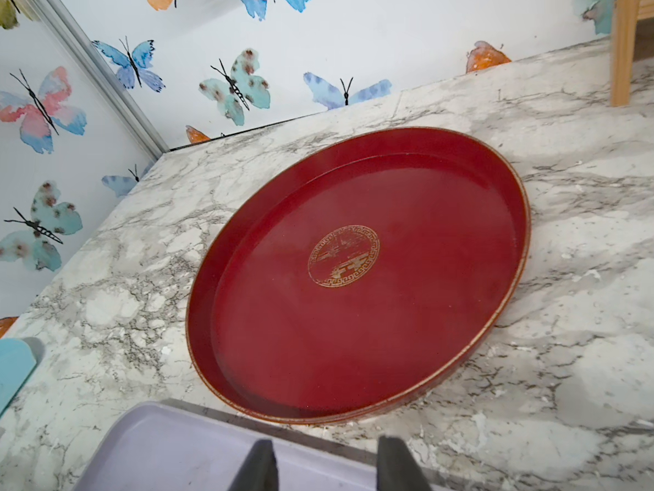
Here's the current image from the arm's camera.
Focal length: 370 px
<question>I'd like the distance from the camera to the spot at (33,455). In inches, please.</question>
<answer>13.1 in</answer>
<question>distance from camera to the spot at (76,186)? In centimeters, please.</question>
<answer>68.1 cm</answer>
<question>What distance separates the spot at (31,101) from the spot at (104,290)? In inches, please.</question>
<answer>15.1 in</answer>
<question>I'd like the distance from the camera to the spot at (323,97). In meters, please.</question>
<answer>0.599 m</answer>
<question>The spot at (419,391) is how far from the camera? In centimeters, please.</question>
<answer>21.6 cm</answer>
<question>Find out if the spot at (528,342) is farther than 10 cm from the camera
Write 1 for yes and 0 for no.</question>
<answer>1</answer>
